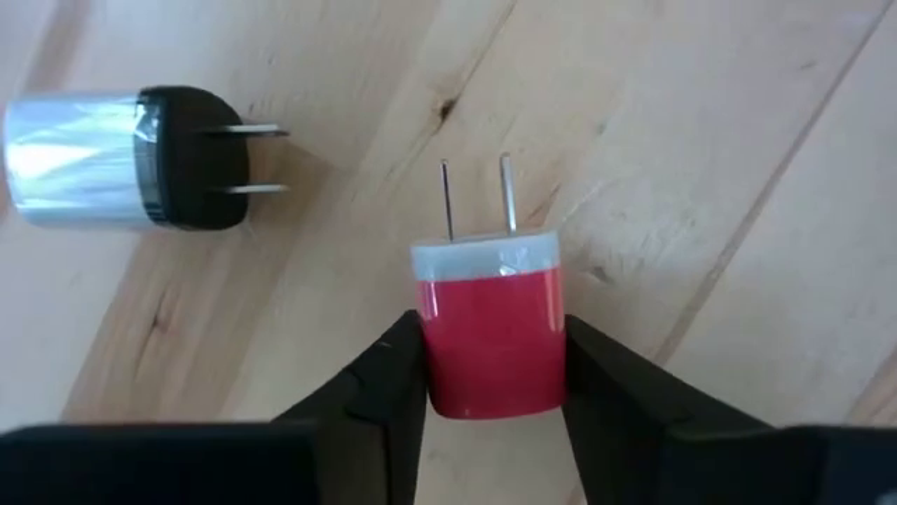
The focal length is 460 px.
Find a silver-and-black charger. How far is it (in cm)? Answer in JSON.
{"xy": [126, 159], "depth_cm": 8.7}
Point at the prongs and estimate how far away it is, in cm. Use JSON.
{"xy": [509, 197], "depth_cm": 10.9}
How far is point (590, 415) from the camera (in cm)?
8.1
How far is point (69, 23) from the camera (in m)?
0.113
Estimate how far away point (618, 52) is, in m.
0.105
